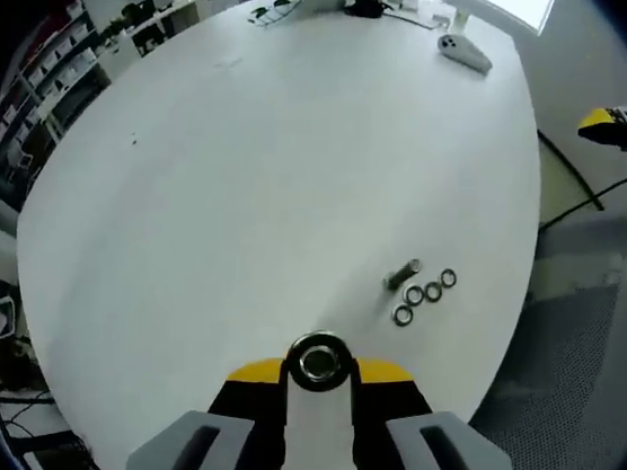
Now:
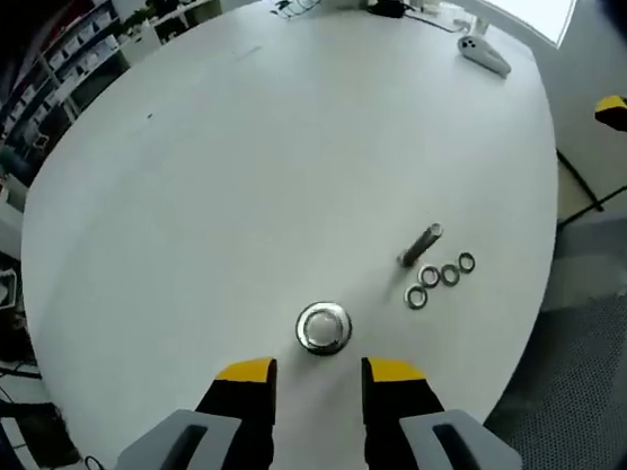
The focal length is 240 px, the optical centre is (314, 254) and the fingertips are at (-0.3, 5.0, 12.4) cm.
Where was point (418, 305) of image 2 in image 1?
[404, 321]
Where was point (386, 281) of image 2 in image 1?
[374, 299]
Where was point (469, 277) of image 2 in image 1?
[451, 292]
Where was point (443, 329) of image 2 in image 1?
[429, 340]
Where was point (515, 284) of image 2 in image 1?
[496, 293]
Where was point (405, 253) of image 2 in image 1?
[390, 277]
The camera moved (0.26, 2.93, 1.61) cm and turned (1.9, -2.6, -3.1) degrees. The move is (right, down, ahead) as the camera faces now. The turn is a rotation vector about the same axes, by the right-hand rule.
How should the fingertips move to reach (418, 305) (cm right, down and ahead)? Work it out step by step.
Match in image 1: (404, 321)
Lens distortion: too large to triangulate
Estimated depth ~ 17.3 cm
Right of the camera ~ 8.2 cm
Down from the camera ~ 4.0 cm
Offset = (right, down, depth) - fingertips = (8.2, 4.0, 17.3) - (-0.3, 5.0, 12.4) = (8.5, -1.0, 4.9) cm
Between the fingers? no
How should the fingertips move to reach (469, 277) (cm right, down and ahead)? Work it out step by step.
Match in image 1: (451, 292)
Lens distortion: too large to triangulate
Estimated depth ~ 17.6 cm
Right of the camera ~ 13.5 cm
Down from the camera ~ 2.0 cm
Offset = (right, down, depth) - fingertips = (13.5, 2.0, 17.6) - (-0.3, 5.0, 12.4) = (13.8, -3.0, 5.2) cm
Between the fingers? no
